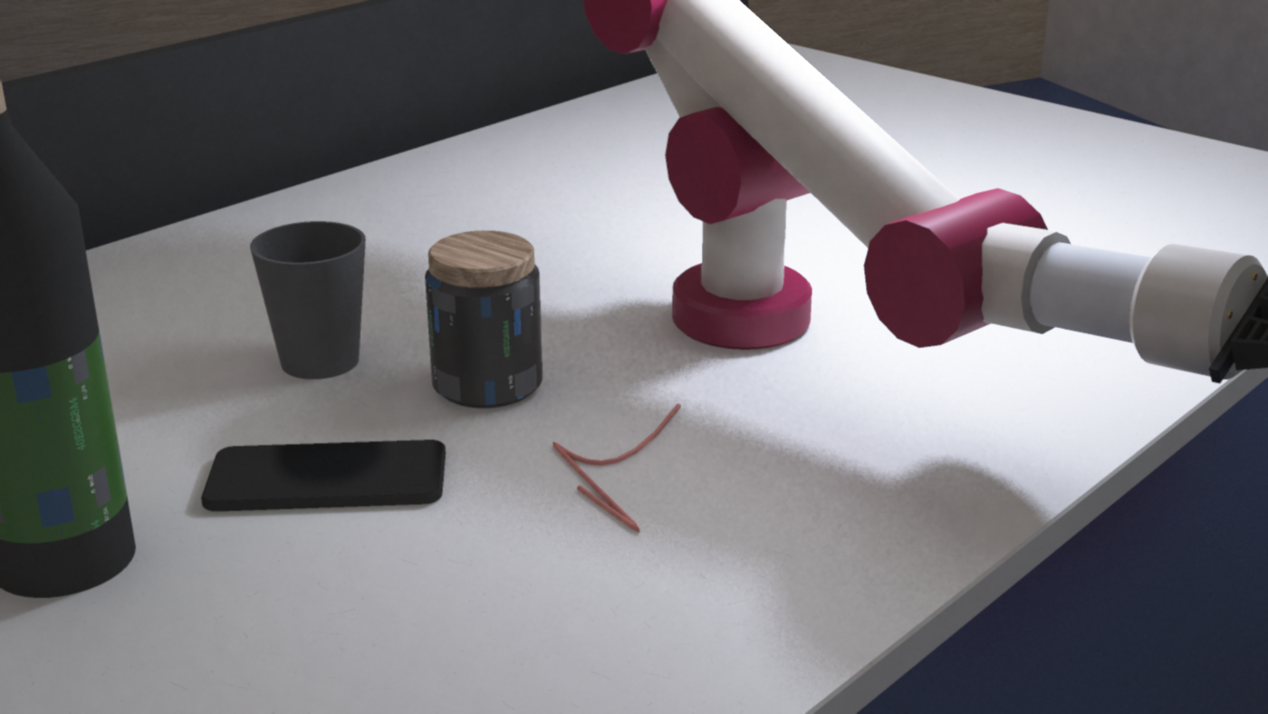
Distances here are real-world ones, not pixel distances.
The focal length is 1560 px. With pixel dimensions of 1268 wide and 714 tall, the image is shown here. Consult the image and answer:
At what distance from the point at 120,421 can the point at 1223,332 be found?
0.769 m

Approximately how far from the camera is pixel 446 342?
115.2 centimetres

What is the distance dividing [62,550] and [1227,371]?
704 millimetres

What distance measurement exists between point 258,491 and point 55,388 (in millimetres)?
185

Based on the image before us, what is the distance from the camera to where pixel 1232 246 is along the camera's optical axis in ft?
4.796

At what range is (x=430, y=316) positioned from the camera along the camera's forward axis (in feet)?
3.805

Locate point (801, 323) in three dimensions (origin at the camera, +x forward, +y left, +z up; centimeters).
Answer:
(127.6, -13.7, 2.7)

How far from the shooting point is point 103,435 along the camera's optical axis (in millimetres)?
943

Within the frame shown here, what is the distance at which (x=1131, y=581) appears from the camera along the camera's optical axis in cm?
252.6

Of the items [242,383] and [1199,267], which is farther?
[242,383]

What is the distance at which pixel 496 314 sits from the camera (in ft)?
3.728

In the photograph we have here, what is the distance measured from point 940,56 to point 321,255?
3.935m

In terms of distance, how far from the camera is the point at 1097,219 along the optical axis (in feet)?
4.994

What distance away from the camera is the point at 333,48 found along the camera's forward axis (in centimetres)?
164.8

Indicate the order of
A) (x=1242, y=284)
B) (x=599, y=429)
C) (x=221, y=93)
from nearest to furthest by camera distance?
1. (x=1242, y=284)
2. (x=599, y=429)
3. (x=221, y=93)

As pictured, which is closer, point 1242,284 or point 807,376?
point 1242,284

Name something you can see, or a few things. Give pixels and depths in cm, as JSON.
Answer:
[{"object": "cup", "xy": [312, 294], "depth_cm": 117.6}]

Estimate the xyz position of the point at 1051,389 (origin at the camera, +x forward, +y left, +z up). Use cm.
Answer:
(120.3, -32.3, -2.5)
